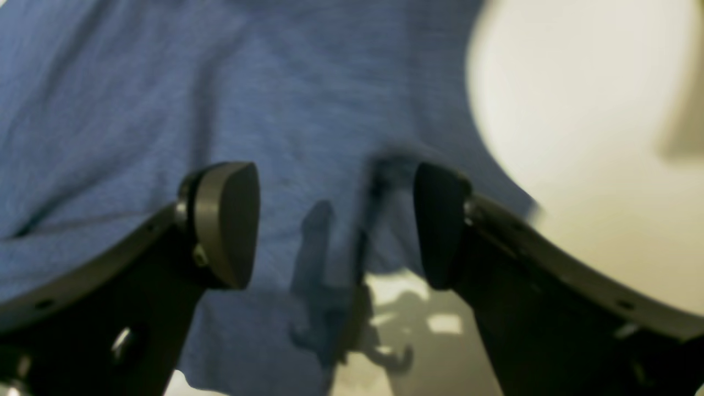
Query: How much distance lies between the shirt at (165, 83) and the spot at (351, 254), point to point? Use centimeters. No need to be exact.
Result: 18
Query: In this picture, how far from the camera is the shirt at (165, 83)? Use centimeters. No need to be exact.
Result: 21
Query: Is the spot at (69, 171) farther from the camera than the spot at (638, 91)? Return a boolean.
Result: True
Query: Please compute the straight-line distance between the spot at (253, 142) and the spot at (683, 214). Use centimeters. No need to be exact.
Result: 25
